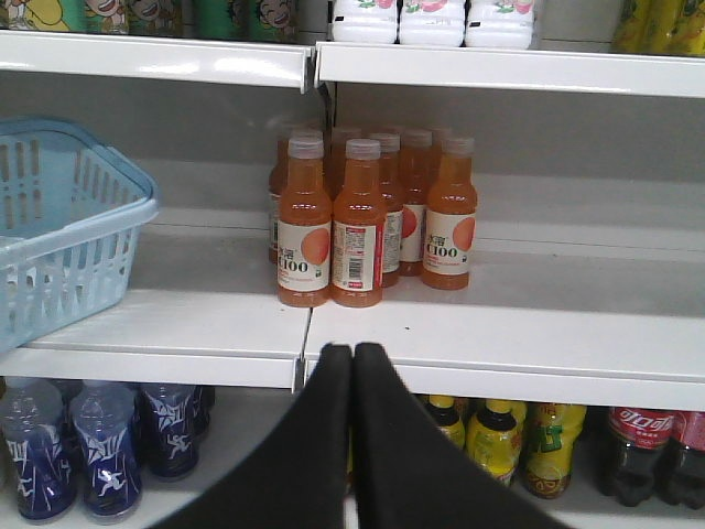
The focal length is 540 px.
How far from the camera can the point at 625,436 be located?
73.4 cm

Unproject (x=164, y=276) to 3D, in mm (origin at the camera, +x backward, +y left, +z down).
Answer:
(-717, 241, 37)

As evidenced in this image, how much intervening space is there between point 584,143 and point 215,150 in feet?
1.795

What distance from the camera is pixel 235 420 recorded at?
0.902 meters

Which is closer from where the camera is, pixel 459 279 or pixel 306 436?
pixel 306 436

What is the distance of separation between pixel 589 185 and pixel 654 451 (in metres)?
0.380

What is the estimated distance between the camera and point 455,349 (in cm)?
57.6

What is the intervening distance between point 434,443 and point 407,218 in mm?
647

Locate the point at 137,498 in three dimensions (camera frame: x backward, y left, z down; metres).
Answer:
(-0.727, 0.279, 0.330)

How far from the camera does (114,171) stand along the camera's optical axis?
63.3 cm

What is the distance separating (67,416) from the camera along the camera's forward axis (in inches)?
27.53

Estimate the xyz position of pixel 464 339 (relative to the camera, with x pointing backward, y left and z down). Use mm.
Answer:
(-597, -126, 100)

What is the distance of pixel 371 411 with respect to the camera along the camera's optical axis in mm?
88

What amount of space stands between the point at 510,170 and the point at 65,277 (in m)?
0.611

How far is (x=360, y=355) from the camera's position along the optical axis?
11.0cm

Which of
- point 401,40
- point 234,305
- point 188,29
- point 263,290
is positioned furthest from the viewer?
point 188,29

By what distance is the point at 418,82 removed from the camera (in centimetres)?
44.4

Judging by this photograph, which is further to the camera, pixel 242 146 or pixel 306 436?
pixel 242 146

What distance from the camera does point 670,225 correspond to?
83.9 centimetres

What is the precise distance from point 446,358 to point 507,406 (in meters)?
0.156

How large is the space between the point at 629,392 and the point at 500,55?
356 millimetres

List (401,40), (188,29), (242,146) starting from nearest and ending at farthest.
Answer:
(401,40) < (188,29) < (242,146)

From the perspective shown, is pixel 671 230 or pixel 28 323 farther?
pixel 671 230
